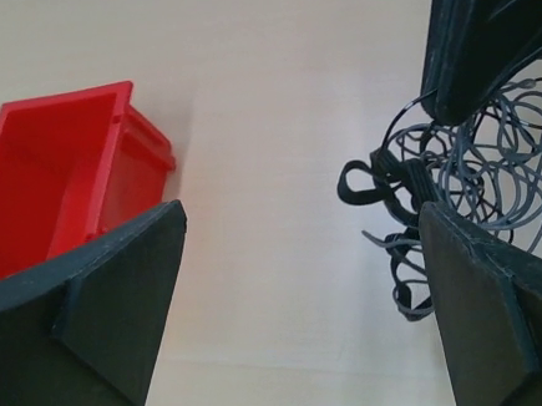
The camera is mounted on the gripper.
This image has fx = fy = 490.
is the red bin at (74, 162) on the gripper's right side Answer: Nope
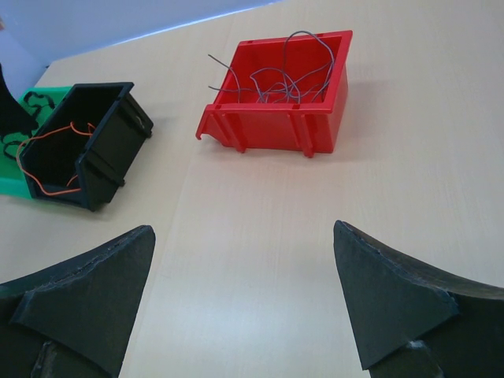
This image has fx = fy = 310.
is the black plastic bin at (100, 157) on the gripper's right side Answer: Nope
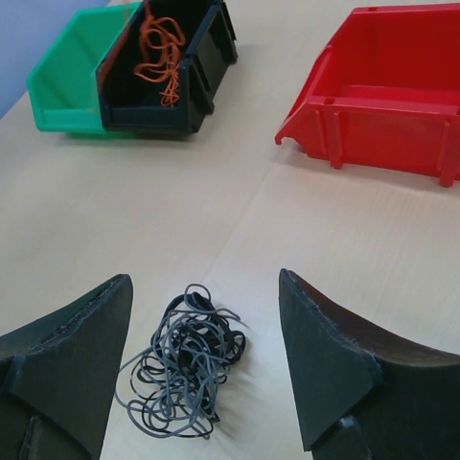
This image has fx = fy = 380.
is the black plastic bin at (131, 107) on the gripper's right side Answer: Nope
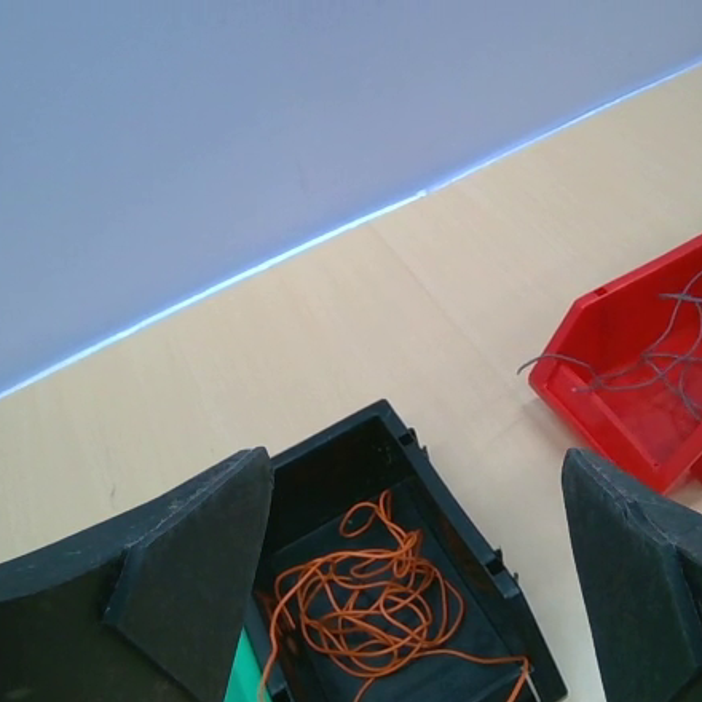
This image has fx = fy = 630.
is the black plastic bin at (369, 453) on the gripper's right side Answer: Nope
